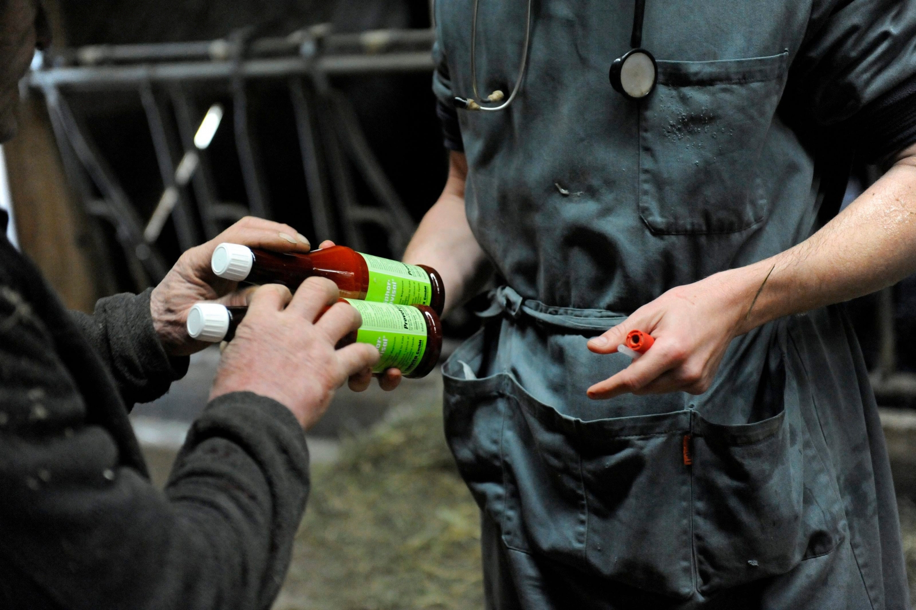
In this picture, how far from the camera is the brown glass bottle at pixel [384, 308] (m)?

1.032 m

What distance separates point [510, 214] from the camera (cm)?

109.4 cm

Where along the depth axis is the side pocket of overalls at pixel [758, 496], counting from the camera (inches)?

39.4 in

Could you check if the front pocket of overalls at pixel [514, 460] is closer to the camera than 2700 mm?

yes

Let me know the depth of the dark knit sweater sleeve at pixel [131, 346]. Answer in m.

1.088 m

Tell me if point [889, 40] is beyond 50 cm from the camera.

yes

